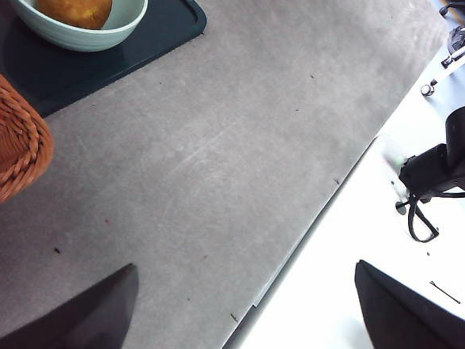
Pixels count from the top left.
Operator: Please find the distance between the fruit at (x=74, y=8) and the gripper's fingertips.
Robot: My estimate: 30.2 centimetres.
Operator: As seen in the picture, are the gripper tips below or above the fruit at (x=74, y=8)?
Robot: The gripper tips appear below the fruit at (x=74, y=8) in the picture.
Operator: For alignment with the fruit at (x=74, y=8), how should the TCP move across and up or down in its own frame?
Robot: Go 15.1 centimetres to the left and 10.5 centimetres up.
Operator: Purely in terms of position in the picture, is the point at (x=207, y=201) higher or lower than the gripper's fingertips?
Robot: The point at (x=207, y=201) is higher in the picture.
